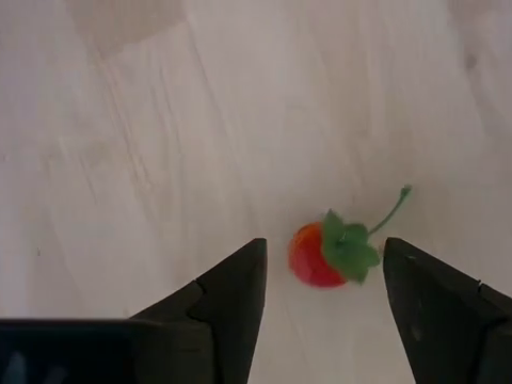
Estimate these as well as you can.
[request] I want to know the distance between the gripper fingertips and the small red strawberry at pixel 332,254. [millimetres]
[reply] about 11 millimetres
